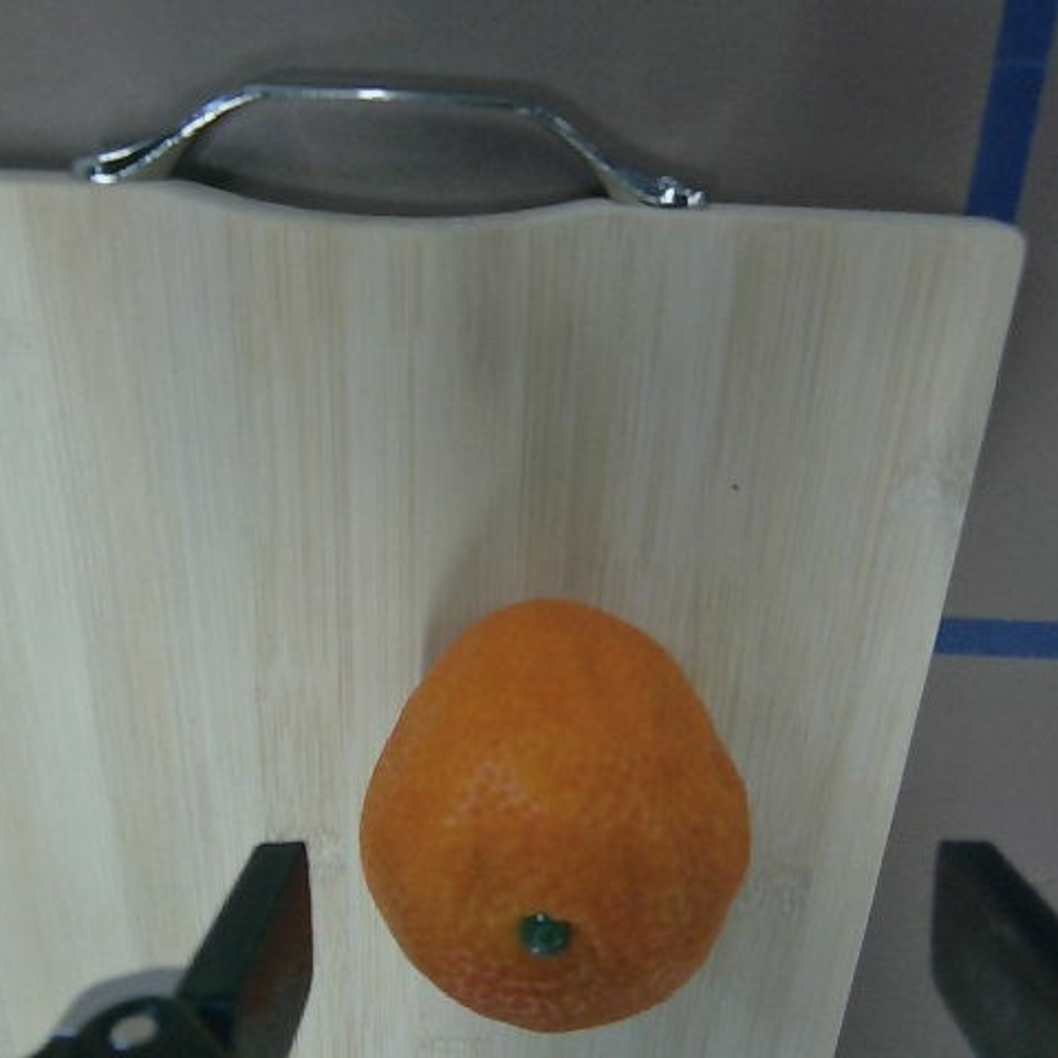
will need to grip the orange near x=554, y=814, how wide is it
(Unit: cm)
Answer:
Width-wise, the orange near x=554, y=814 comes in at 6.9 centimetres.
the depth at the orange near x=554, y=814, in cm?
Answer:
In camera coordinates, the orange near x=554, y=814 has a depth of 16.8 centimetres.
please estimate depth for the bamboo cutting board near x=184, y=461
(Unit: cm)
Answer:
In camera coordinates, the bamboo cutting board near x=184, y=461 has a depth of 21.3 centimetres.
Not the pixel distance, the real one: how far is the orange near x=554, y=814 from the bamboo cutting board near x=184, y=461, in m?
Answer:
From the orange near x=554, y=814 to the bamboo cutting board near x=184, y=461 it is 0.107 metres.
